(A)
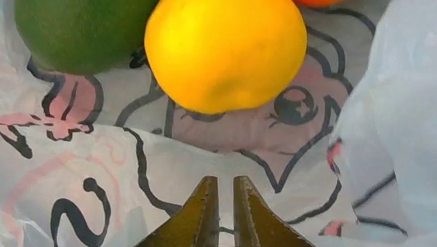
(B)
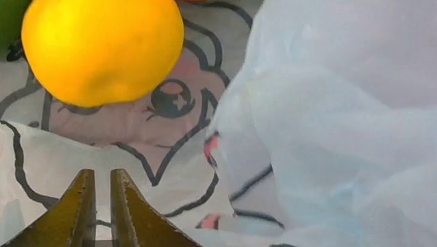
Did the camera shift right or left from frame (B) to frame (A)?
Left

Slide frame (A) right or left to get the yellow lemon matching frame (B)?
Left

